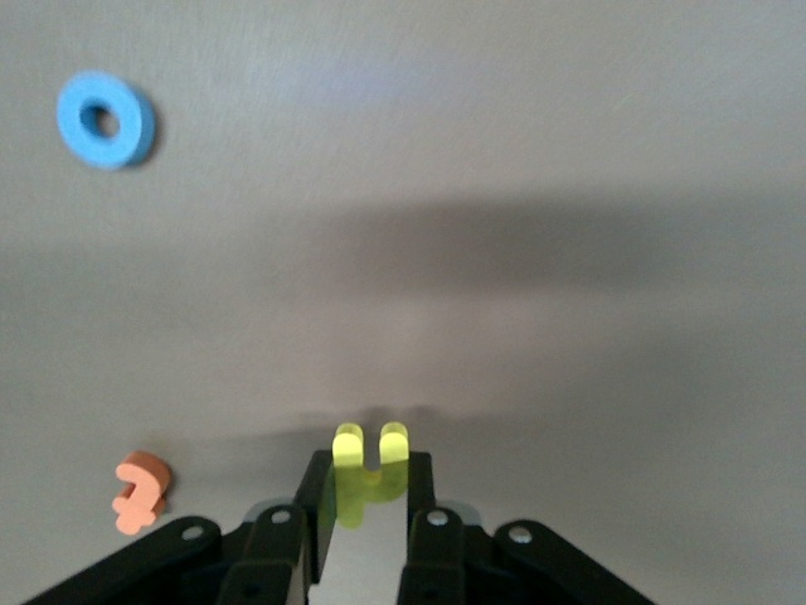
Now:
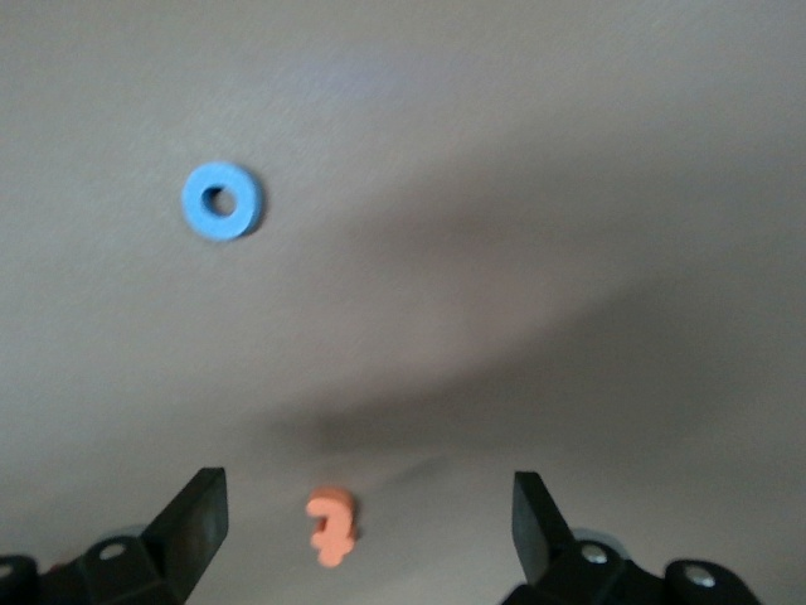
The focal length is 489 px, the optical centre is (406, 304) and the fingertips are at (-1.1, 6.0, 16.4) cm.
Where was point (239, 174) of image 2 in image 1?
[129, 100]
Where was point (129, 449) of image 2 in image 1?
out of view
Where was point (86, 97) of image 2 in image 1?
out of view
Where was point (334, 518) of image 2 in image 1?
[143, 488]
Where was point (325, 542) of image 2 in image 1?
[127, 508]
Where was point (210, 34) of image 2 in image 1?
out of view
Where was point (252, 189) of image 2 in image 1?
[140, 122]
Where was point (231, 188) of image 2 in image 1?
[116, 110]
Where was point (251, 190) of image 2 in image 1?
[138, 122]
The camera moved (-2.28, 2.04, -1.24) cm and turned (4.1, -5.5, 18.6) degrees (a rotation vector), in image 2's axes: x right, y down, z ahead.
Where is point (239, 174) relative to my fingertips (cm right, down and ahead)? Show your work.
Same point in image 1: (129, 100)
Lens distortion: small
With the camera's turn undone = (129, 100) rotated by (-4.1, 5.5, -18.6) degrees = (151, 232)
Disparity in x = 151 - 239 = -88 px
Pixels from centre = 151 - 406 = -255 px
Depth = (focal length · move right - pixels from centre · move ahead) / disparity = (489 · (-2.28) - (-255) · (-1.24)) / (-88) = (-1114.92 - 316.2) / (-88) = -1431.12 / (-88) = 16.3 cm
Right of the camera = (x - centre x) · depth / focal length = (239 - 406) · 16.3 / 489 = -5.6 cm
Down from the camera = (y - centre y) · depth / focal length = (174 - 304) · 16.3 / 489 = -4.3 cm
Offset = (right, down, depth) - fingertips = (-5.6, -4.3, 16.3) - (-1.1, 6.0, 16.4) = (-4.5, -10.3, -0.1) cm
Is that point where the fingertips would close? no
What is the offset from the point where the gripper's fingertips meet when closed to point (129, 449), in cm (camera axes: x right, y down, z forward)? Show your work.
Same point in image 1: out of view, so can't triangulate
Depth ≈ 19.0 cm
Right of the camera ≈ -10.9 cm
Down from the camera ≈ 5.7 cm
Offset = (right, down, depth) - fingertips = (-10.9, 5.7, 19.0) - (-1.1, 6.0, 16.4) = (-9.8, -0.3, 2.6) cm
Is that point where the fingertips would close? no
